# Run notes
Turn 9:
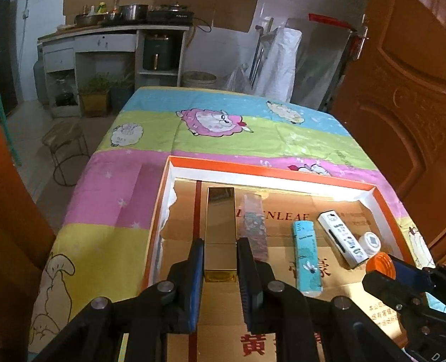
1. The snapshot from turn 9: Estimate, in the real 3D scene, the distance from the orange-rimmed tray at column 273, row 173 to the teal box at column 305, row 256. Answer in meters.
0.106 m.
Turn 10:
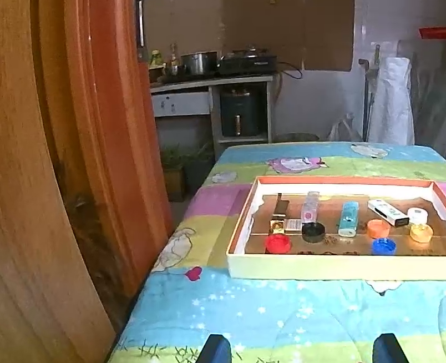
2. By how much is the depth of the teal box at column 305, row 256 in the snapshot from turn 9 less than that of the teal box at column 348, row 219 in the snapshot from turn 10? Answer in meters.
0.242 m.
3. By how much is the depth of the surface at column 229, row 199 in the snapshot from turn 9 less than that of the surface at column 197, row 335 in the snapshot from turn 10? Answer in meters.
0.160 m.
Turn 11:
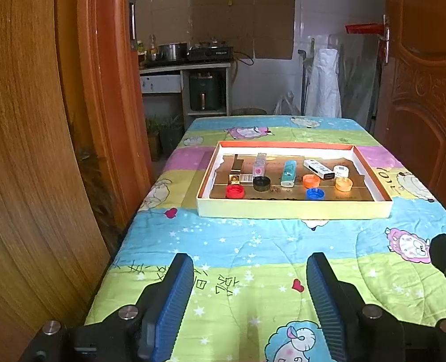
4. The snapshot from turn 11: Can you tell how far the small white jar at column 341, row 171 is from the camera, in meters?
0.473 m.
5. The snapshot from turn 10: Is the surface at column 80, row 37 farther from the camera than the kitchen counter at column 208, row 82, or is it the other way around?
The kitchen counter at column 208, row 82.
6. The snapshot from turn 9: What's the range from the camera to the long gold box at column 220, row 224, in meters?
0.125 m.
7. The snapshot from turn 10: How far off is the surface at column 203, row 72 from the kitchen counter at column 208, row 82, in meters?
0.151 m.
